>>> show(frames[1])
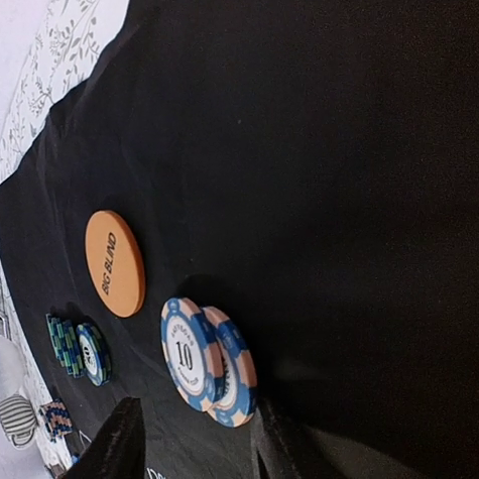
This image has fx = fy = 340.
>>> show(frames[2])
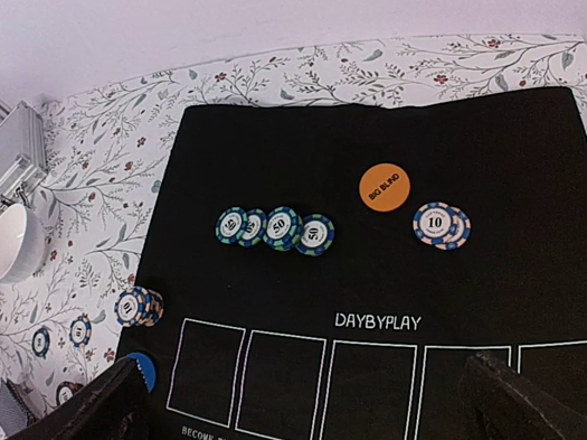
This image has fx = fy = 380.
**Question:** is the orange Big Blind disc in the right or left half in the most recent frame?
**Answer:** right

